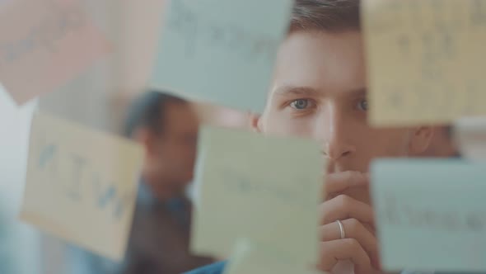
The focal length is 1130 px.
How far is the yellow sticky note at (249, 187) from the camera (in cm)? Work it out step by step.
Endpoints: (236, 128), (225, 257)
Physical size ≈ 7.9 cm
Size in the image = √((236 − 225)² + (257 − 128)²) = 129 px
Distance = focal length × physical size / size in the image = 1130 × 7.9 / 129 = 69.2 cm
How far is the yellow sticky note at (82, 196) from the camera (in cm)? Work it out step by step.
Endpoints: (26, 166), (135, 199)
Physical size ≈ 7.3 cm
Size in the image = √((135 − 26)² + (199 − 166)²) = 114 px
Distance = focal length × physical size / size in the image = 1130 × 7.3 / 114 = 72.4 cm
